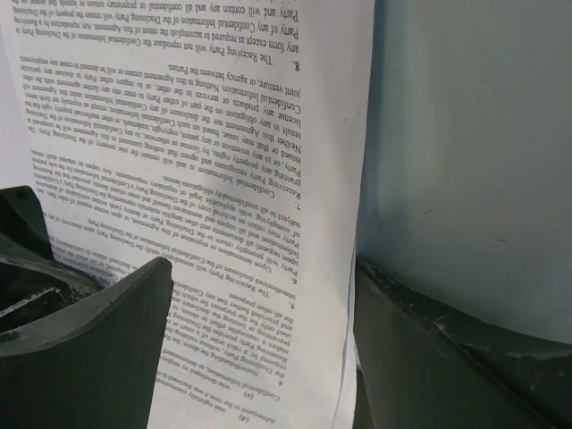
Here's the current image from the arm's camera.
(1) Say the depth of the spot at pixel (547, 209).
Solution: Looks like 81 millimeters.
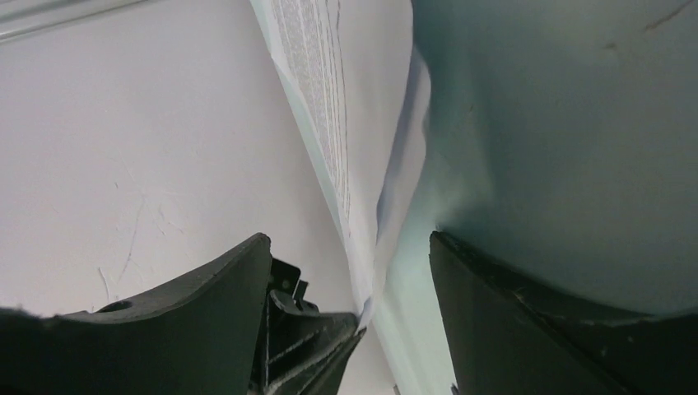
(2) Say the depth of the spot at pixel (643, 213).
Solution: Looks like 59 millimeters.
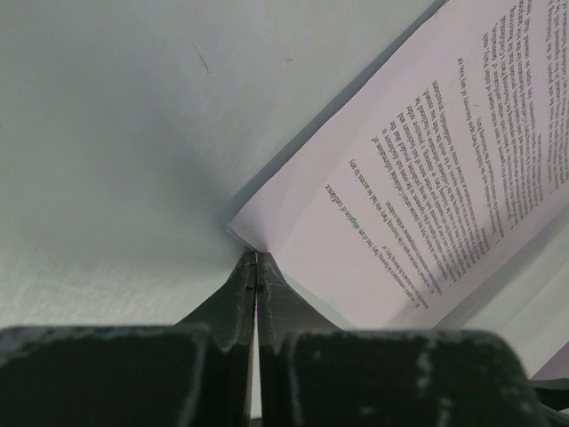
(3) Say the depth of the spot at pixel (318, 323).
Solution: Looks like 81 millimeters.
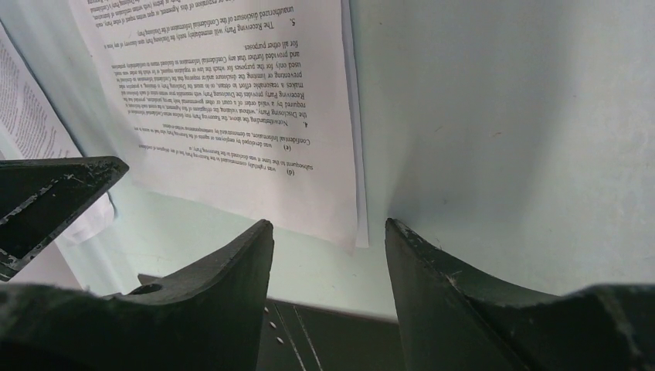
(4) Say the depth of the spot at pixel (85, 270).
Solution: Looks like 533 millimeters.
